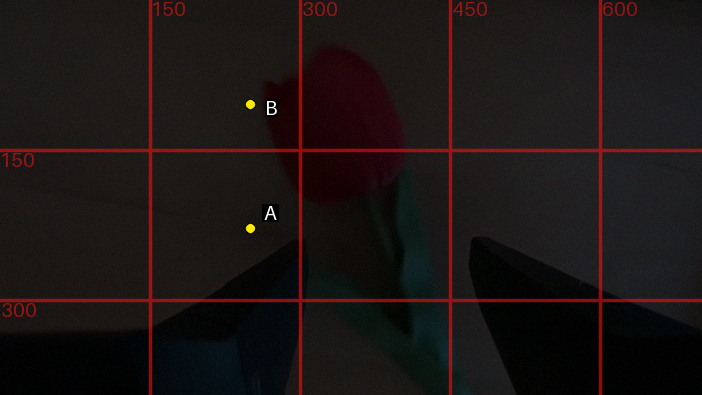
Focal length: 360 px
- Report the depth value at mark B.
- 0.124 m
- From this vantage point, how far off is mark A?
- 0.134 m
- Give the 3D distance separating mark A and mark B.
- 0.045 m
